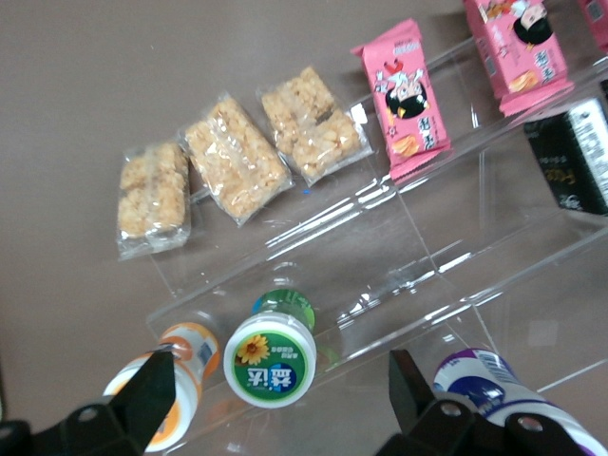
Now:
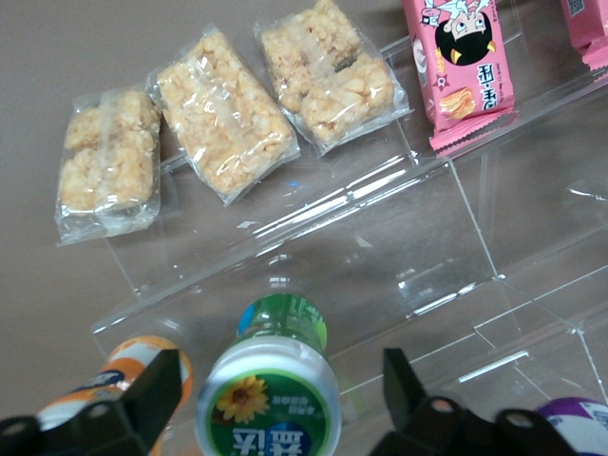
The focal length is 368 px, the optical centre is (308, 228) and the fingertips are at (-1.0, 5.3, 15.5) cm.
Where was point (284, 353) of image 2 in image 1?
[278, 321]
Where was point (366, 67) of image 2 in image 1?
[338, 122]
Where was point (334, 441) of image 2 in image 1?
[311, 375]
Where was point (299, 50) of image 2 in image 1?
[289, 110]
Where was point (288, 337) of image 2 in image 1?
[281, 313]
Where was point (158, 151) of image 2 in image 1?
[187, 187]
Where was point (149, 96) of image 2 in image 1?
[179, 145]
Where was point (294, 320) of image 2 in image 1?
[288, 305]
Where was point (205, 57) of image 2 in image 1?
[220, 117]
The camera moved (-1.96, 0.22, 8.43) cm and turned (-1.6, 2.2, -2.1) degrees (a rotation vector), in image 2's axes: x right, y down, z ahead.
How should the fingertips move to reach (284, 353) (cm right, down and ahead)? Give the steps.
Match in image 1: (278, 321)
Lens distortion: small
Corrected for the turn = (278, 321) rotated by (1.6, -2.2, 2.1) degrees = (261, 309)
Disparity in y = 309 - 353 = -44 px
Pixels from centre = 309 - 228 = 81 px
Depth = (focal length · move down - pixels from centre · move ahead) / disparity = (368 · 0.22 - 81 · 8.43) / (-44) = (80.96 - 682.83) / (-44) = -601.87 / (-44) = 13.7 cm
Right of the camera = (x - centre x) · depth / focal length = (284 - 308) · 13.7 / 368 = -0.9 cm
Down from the camera = (y - centre y) · depth / focal length = (353 - 228) · 13.7 / 368 = 4.7 cm
Offset = (right, down, depth) - fingertips = (-0.9, 4.7, 13.7) - (-1.0, 5.3, 15.5) = (0.1, -0.6, -1.8) cm
If I closed now, would that point be between the fingertips? yes
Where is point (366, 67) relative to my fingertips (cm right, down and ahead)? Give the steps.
Match in image 1: (338, 122)
Lens distortion: small
Corrected for the turn = (338, 122) rotated by (1.6, -2.2, 2.1) degrees = (328, 112)
Disparity in y = 112 - 67 = 45 px
Pixels from centre = 112 - 228 = -116 px
Depth = (focal length · move down - pixels from centre · move ahead) / disparity = (368 · 0.22 - (-116) · 8.43) / 45 = (80.96 - (-977.88)) / 45 = 1058.84 / 45 = 23.5 cm
Right of the camera = (x - centre x) · depth / focal length = (366 - 308) · 23.5 / 368 = 3.7 cm
Down from the camera = (y - centre y) · depth / focal length = (67 - 228) · 23.5 / 368 = -10.3 cm
Offset = (right, down, depth) - fingertips = (3.7, -10.3, 23.5) - (-1.0, 5.3, 15.5) = (4.7, -15.6, 8.0) cm
If I closed now, would that point be between the fingertips? no
